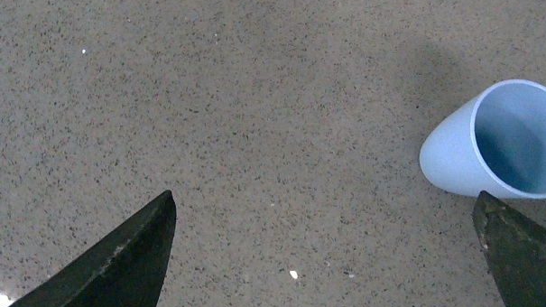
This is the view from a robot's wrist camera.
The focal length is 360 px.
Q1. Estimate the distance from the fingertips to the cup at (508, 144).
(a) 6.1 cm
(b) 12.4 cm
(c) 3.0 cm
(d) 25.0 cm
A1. (d)

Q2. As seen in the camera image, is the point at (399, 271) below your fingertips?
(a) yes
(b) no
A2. (a)

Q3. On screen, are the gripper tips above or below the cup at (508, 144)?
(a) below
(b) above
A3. (a)

